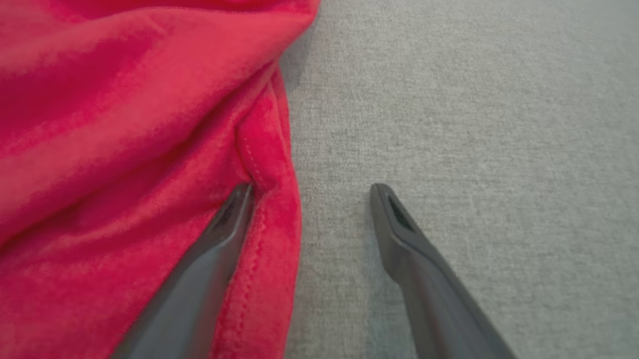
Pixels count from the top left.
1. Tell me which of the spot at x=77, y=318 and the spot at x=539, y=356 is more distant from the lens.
The spot at x=539, y=356, by depth.
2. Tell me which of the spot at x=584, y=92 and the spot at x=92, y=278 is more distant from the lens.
The spot at x=584, y=92, by depth.
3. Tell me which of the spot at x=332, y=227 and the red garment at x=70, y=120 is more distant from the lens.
The spot at x=332, y=227, by depth.
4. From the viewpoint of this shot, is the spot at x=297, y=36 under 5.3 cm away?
nope
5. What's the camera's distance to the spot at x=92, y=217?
Its depth is about 7.4 cm.
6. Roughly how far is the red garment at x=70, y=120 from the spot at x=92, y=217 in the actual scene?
They're about 2.6 cm apart.
